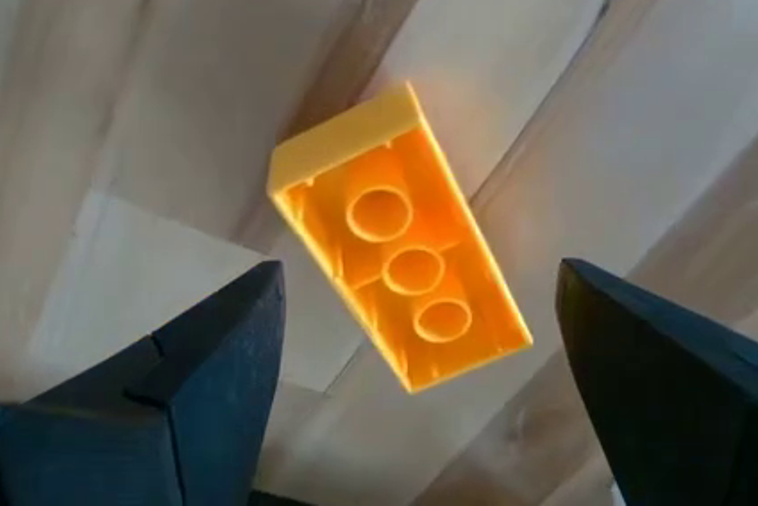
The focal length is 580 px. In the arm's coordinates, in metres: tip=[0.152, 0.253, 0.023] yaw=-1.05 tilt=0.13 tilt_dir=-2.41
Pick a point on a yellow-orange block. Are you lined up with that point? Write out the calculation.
Yellow-orange block: at (406, 238)
Where the gripper would land: (422, 253)
Gap right in the image ≈ -0.003 m
Gap up in the image ≈ 0.002 m
Image right, in the arm's axes = (cos(yaw), sin(yaw)) = (cos(-1.05), sin(-1.05)) = (0.498, -0.867)
Image up, in the arm's axes = (-sin(yaw), cos(yaw)) = (0.867, 0.498)
Move = gap right × image right + gap up × image up = -0.003 × (0.498, -0.867) + 0.002 × (0.867, 0.498) = (0.000, 0.004) m
New position = tip + move = (0.152, 0.253) + (0.000, 0.004) = (0.152, 0.257) m
Length of the move = √(0.000² + 0.004²) = 0.004 m
Lined up (within 0.02 m)? 0.004 < 0.02, so yes
